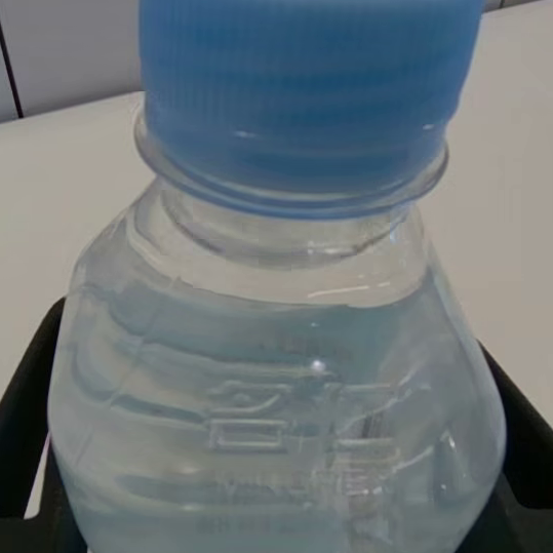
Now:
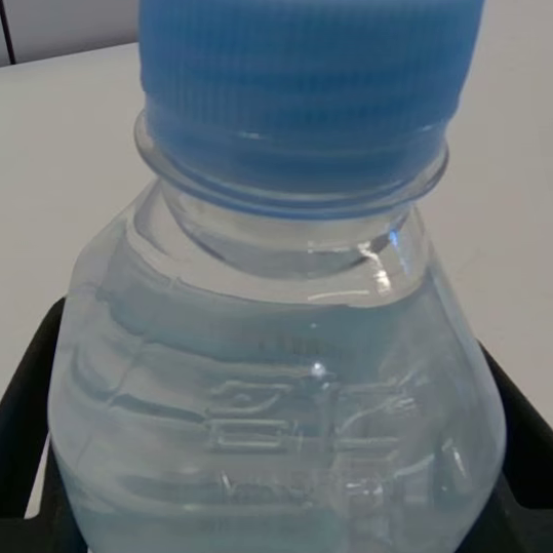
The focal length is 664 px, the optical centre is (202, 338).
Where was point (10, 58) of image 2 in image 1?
[18, 112]
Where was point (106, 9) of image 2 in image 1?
[104, 63]
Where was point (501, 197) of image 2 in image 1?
[475, 231]
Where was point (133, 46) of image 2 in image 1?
[131, 94]
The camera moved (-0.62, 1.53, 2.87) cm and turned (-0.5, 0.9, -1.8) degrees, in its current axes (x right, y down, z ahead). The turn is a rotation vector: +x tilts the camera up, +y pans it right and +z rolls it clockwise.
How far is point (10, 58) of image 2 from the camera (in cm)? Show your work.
In image 1: (18, 112)
Lens distortion: small
Without the rotation = (18, 112) rotated by (0.5, -0.9, 1.8) degrees = (13, 99)
Disparity in y = 99 − 58 = 41 px
Pixels from centre = 99 − 338 = -239 px
Depth = (focal length × move down − pixels from centre × move ahead) / disparity = (664 × 1.53 − (-239) × 2.87) / 41 = (1015.92 − (-685.93)) / 41 = 1701.85 / 41 = 41.5 cm
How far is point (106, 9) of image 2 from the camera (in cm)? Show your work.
In image 1: (104, 63)
Lens distortion: small
Without the rotation = (104, 63) rotated by (0.5, -0.9, 1.8) degrees = (102, 52)
Disparity in y = 52 − 9 = 43 px
Pixels from centre = 52 − 338 = -286 px
Depth = (focal length × move down − pixels from centre × move ahead) / disparity = (664 × 1.53 − (-286) × 2.87) / 43 = (1015.92 − (-820.82)) / 43 = 1836.74 / 43 = 42.7 cm
